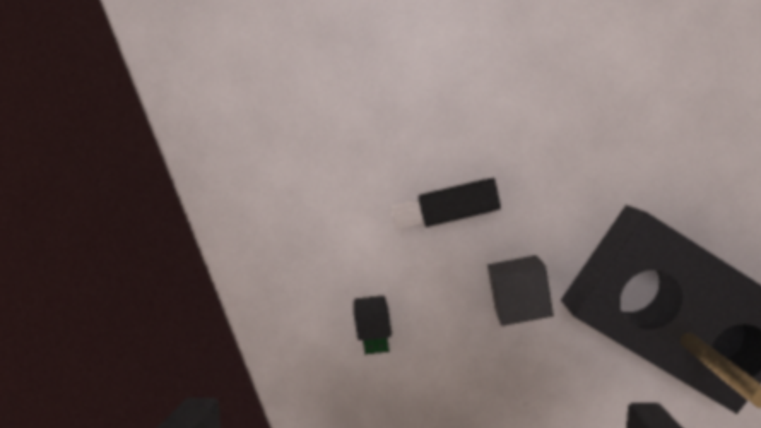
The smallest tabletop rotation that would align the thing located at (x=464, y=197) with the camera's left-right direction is 14°.
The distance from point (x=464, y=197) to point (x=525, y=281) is 2 inches.
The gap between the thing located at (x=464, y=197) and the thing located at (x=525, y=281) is 1 inch.
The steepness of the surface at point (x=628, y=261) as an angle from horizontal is 0°.
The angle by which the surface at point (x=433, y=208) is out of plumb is 89°.
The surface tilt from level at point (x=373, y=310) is 2°.
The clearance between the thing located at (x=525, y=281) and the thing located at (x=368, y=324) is 2 inches.
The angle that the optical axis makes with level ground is 81°.
